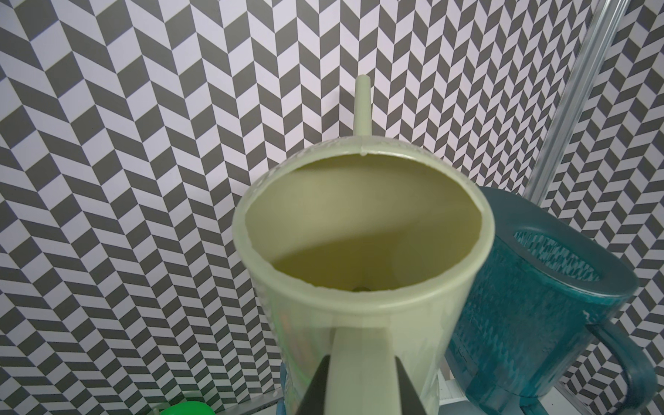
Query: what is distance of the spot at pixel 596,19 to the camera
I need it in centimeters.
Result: The spot at pixel 596,19 has a depth from the camera of 39.4 cm.
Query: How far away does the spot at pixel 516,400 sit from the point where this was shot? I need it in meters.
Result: The camera sees the spot at pixel 516,400 at a depth of 0.235 m.
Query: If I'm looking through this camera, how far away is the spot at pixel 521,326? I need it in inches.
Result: The distance from the camera to the spot at pixel 521,326 is 8.3 in.
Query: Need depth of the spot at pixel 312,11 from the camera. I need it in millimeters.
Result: Along the camera's viewing axis, the spot at pixel 312,11 is 275 mm out.
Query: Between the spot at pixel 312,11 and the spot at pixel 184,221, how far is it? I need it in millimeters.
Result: Measured in 3D, the distance from the spot at pixel 184,221 to the spot at pixel 312,11 is 282 mm.
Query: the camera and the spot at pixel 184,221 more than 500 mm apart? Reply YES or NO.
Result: NO.
